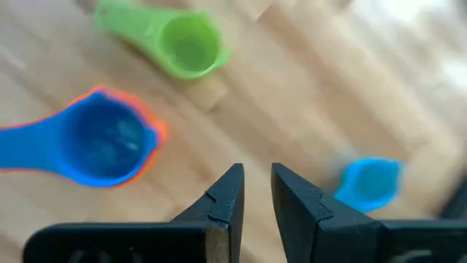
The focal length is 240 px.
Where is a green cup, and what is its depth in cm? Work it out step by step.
Location: (176, 35)
Endpoints: (116, 35), (226, 49)
Span in the image = √((226 − 116)² + (49 − 35)²) = 111 px
Physical span ≈ 10.9 cm
Depth = focal length × physical span / span in the image = 240 × 10.9 / 111 = 23.6 cm
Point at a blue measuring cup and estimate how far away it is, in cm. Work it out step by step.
Location: (91, 145)
Endpoints: (65, 109), (98, 186)
Span in the image = √((98 − 65)² + (186 − 109)²) = 84 px
Physical span ≈ 6.9 cm
Depth = focal length × physical span / span in the image = 240 × 6.9 / 84 = 19.7 cm
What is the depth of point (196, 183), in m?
0.27
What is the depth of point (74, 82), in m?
0.25
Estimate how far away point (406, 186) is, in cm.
33.2
